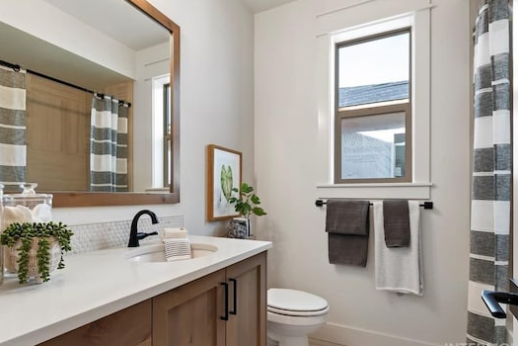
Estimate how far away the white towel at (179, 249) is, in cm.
129.8
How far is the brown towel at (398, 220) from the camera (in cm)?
194.7
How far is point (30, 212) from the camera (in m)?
0.829
